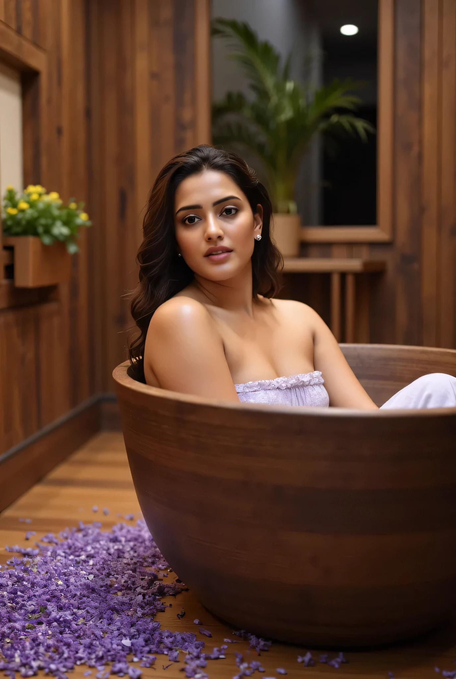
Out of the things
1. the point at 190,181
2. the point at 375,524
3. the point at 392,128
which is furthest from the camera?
the point at 392,128

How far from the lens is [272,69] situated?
11.0 ft

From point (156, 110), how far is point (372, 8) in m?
1.15

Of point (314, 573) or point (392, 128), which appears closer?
point (314, 573)

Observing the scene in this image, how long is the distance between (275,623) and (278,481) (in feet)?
1.12

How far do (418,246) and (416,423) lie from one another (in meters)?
2.34

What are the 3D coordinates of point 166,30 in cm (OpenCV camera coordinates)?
(-30, -151, 338)

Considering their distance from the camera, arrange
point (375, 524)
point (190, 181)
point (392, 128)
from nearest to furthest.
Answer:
point (375, 524) → point (190, 181) → point (392, 128)

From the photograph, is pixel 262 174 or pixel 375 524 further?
pixel 262 174

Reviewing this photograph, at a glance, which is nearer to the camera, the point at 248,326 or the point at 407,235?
the point at 248,326

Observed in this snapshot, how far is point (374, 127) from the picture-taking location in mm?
3379

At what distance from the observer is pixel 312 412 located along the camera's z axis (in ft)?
3.82

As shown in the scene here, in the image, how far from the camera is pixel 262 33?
3.42m

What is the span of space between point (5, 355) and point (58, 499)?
544 millimetres

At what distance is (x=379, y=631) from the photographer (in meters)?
1.34

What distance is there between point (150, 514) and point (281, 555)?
1.10ft

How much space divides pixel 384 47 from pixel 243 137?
2.56 ft

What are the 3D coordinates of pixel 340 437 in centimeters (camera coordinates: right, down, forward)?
(19, 17, 116)

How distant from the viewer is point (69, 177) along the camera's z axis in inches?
120

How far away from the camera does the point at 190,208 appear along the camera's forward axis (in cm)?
159

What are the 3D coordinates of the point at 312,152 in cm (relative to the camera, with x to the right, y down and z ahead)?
(43, -95, 349)

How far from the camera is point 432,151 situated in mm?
3238

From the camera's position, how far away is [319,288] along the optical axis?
348 centimetres
